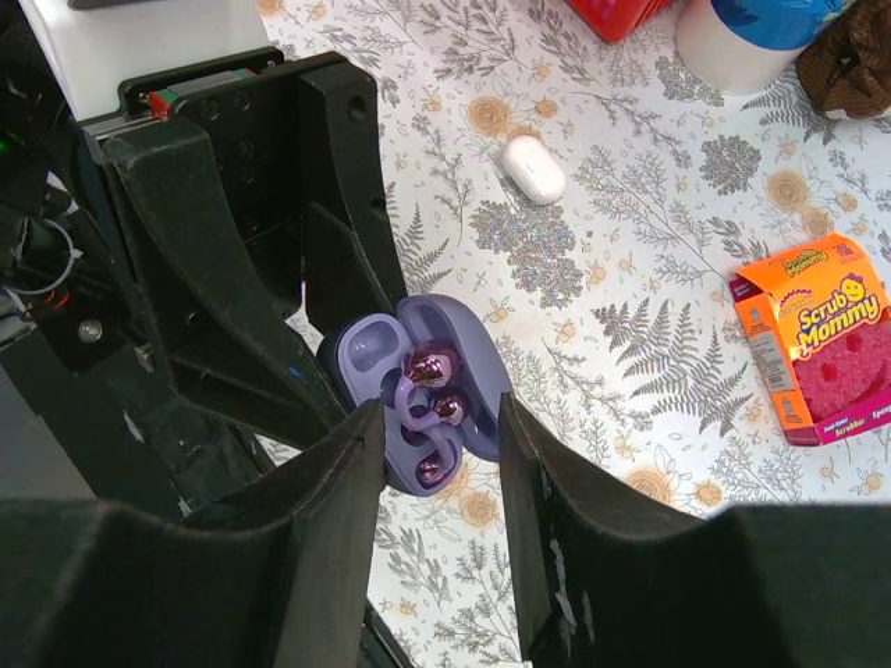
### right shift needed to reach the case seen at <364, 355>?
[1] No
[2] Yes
1

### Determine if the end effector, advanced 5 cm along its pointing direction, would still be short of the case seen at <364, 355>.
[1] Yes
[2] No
2

